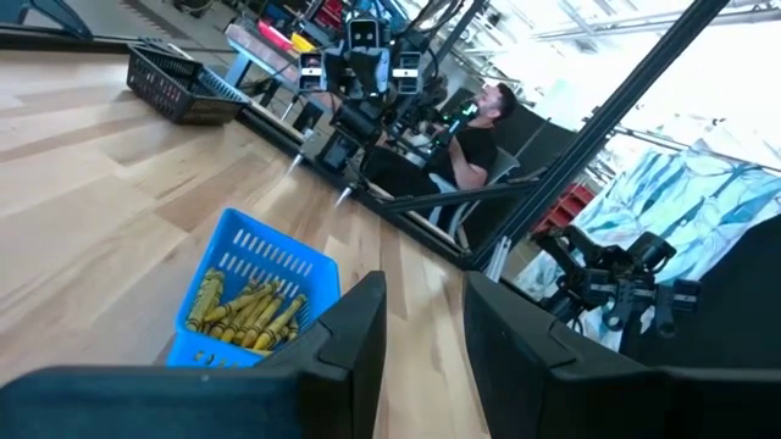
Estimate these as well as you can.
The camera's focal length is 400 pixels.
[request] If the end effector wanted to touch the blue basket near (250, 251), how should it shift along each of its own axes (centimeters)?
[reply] 13.9 cm left, 9.1 cm down, 22.9 cm forward
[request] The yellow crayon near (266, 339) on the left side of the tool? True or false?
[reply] true
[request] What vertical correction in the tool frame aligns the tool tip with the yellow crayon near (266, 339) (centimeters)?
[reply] 13.4 cm down
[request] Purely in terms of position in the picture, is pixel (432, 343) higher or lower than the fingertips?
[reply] lower
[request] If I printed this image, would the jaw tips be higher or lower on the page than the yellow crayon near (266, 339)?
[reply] higher
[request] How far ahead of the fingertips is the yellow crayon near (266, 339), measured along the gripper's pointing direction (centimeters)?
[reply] 15.9 cm
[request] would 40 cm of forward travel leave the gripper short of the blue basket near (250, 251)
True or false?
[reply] false
